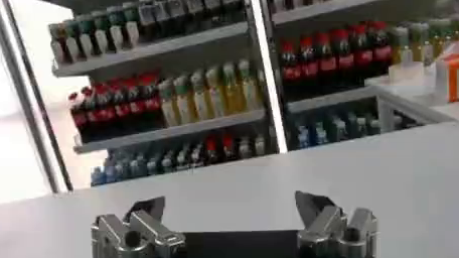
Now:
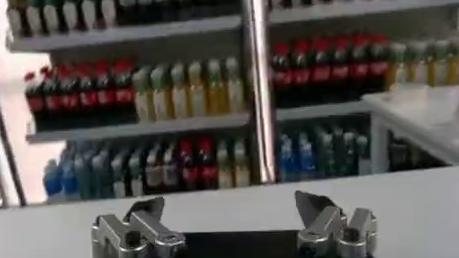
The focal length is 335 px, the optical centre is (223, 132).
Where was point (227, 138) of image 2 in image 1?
[249, 134]
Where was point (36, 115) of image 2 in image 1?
[81, 129]
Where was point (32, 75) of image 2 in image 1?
[75, 94]
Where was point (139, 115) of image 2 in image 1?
[167, 120]
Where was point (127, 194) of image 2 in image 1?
hidden
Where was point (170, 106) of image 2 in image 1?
[193, 109]
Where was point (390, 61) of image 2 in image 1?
[393, 45]
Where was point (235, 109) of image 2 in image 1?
[250, 106]
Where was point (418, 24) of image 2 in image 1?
[425, 6]
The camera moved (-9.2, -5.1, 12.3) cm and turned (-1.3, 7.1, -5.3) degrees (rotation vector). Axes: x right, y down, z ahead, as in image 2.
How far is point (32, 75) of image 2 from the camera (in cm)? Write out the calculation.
Match in image 1: (75, 94)
Lens distortion: small
With the camera's turn undone = (75, 94) rotated by (1.3, -7.1, 5.3) degrees = (27, 67)
Parallax in y = 67 - 75 = -8 px, too small to triangulate
Estimated depth ≈ 129.9 cm
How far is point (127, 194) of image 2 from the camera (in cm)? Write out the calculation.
Match in image 1: hidden, so can't triangulate
Estimated depth ≈ 136.1 cm
